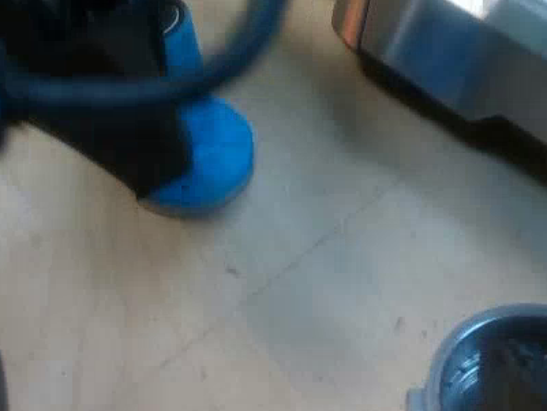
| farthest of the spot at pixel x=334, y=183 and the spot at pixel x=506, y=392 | the spot at pixel x=334, y=183 |
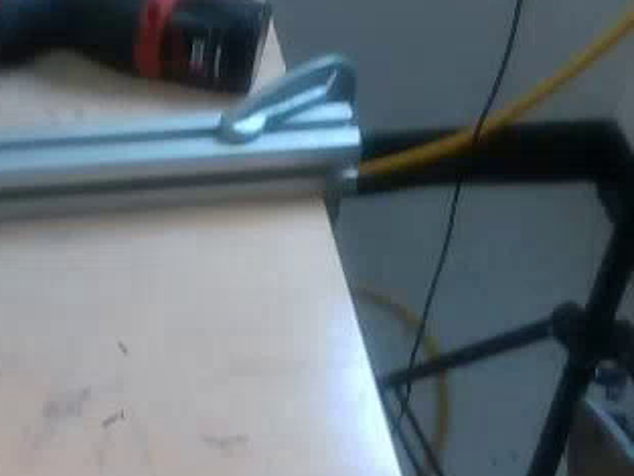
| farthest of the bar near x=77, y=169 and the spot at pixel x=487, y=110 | the spot at pixel x=487, y=110 |
